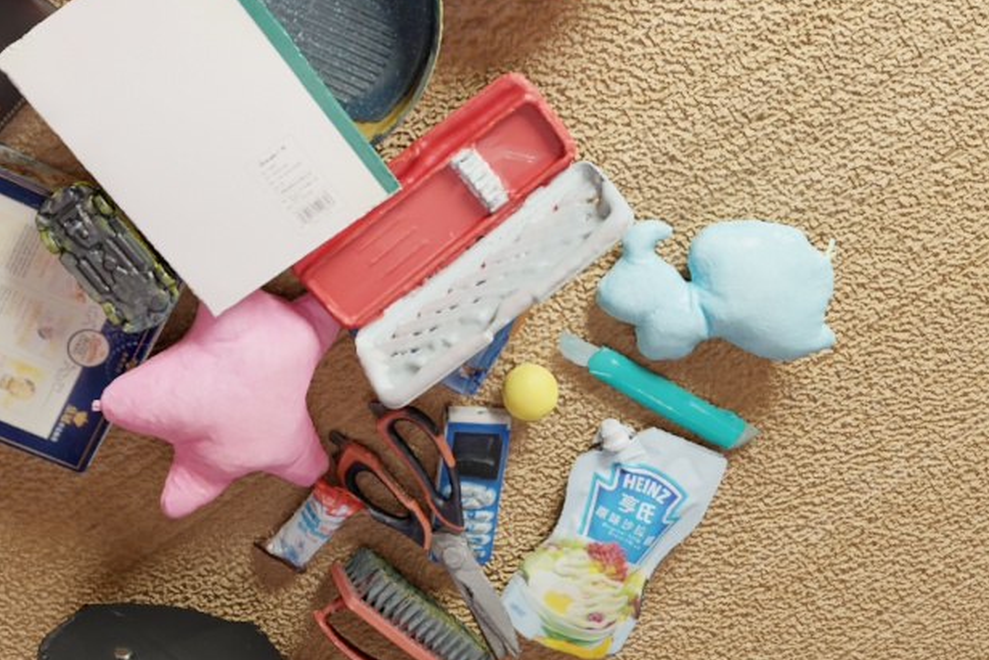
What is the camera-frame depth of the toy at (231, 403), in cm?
98.8
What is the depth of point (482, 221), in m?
0.92
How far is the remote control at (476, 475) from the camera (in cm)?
108.1
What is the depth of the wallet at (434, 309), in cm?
101.5
